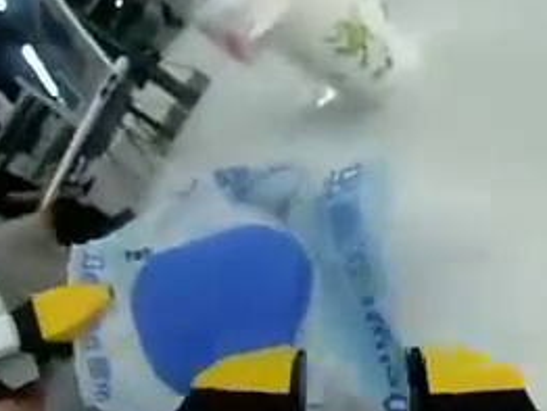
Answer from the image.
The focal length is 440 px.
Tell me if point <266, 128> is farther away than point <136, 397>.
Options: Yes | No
Yes
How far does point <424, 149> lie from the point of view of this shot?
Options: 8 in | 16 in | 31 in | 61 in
8 in
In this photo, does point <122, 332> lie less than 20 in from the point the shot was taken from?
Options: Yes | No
Yes
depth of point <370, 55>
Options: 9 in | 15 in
9 in
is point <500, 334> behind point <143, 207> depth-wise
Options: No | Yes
No
